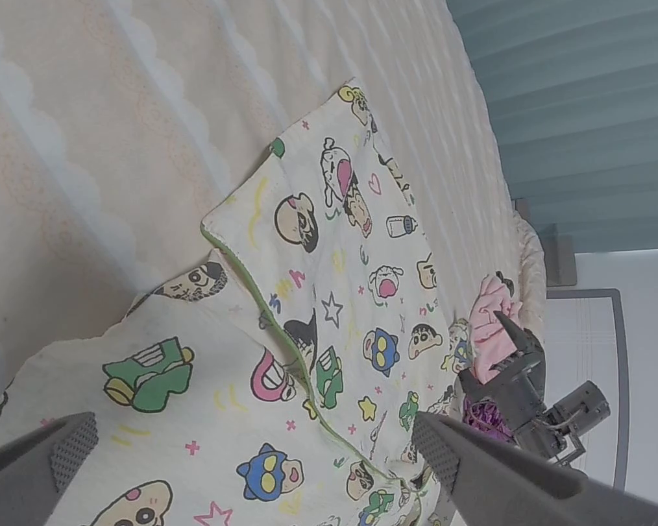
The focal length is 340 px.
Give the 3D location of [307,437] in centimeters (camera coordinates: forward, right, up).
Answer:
(22.7, -1.1, -12.5)

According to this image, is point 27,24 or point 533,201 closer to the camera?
point 27,24

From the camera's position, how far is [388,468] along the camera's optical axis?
1.095 ft

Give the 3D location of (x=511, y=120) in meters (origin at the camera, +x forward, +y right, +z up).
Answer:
(1.380, 0.831, 0.612)

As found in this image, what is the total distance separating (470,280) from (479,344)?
0.392ft

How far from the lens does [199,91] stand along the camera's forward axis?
6.98 inches

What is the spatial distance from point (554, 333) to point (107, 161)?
1.741 metres

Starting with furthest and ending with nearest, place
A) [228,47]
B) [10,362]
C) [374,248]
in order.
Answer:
[374,248], [228,47], [10,362]

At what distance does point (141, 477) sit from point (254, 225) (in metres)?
0.147

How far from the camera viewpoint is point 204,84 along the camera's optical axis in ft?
0.591

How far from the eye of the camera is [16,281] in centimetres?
9.7

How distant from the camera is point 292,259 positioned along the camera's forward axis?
0.643 ft

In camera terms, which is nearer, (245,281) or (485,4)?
(245,281)

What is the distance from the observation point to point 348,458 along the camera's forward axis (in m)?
0.268

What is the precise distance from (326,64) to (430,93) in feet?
1.126

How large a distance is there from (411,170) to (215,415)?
0.377 metres

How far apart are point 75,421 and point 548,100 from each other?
1.717m

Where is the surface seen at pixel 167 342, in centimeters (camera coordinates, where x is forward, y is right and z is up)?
(13.6, -7.1, -3.6)

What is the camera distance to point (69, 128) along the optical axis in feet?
0.382

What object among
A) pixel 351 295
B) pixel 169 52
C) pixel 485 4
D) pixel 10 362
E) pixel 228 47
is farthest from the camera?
pixel 485 4

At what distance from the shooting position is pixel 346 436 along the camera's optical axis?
0.260m

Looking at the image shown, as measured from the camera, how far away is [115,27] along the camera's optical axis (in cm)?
13.2

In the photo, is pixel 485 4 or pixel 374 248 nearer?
pixel 374 248
